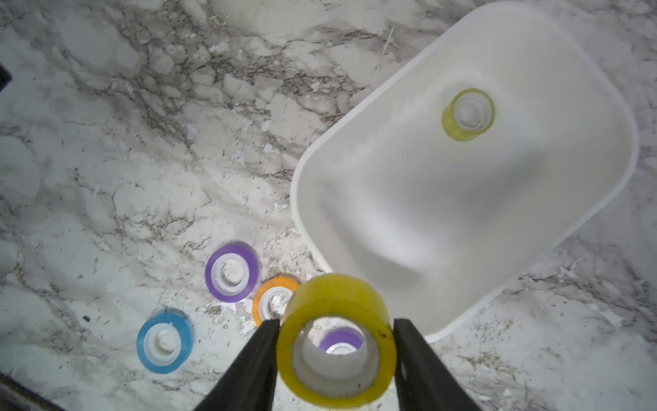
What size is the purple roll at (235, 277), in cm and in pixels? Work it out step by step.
Physical size ~ 5.1 cm
Edges: (217, 250), (247, 294)
Size in pixels = sqrt((247 - 217)**2 + (294 - 250)**2) = 53 px
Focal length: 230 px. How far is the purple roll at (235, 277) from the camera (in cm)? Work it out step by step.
Distance from the camera = focal length * physical size / size in pixels = 230 * 5.1 / 53 = 22.1 cm
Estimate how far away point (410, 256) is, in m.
0.23
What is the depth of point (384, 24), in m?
0.24
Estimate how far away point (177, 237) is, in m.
0.24
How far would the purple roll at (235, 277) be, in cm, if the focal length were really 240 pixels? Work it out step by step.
Distance from the camera = focal length * physical size / size in pixels = 240 * 5.1 / 53 = 23.1 cm
